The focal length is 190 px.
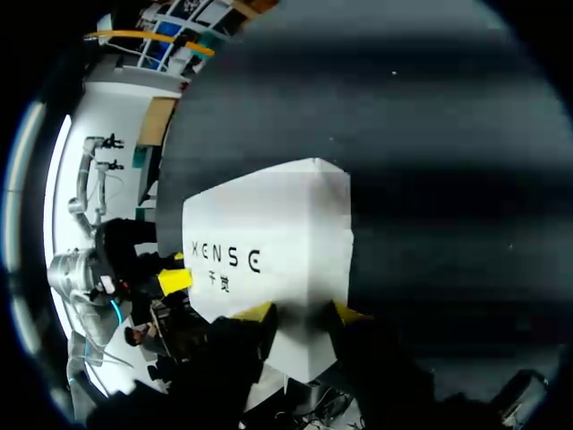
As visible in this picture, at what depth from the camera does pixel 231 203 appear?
0.142 metres

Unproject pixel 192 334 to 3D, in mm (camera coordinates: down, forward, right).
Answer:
(1193, 1626, -1215)

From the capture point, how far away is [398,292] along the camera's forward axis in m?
0.105

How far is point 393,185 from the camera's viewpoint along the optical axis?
4.23 inches

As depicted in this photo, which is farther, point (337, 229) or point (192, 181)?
point (192, 181)

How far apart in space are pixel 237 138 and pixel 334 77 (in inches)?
5.53

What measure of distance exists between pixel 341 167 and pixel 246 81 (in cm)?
22.3

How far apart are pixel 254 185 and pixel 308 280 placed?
7.2 centimetres

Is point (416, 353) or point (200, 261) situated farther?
point (200, 261)

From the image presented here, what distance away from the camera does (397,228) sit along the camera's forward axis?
0.351ft

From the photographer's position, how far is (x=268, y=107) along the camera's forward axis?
0.178 metres

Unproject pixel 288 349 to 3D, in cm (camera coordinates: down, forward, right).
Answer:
(7.7, 10.2, -0.7)

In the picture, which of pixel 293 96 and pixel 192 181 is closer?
pixel 293 96

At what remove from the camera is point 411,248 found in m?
0.101

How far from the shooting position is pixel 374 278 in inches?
4.56

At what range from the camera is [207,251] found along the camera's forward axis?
17.2 cm

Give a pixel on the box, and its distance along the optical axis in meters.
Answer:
(269, 225), 0.115 meters

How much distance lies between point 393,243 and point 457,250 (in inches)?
1.71
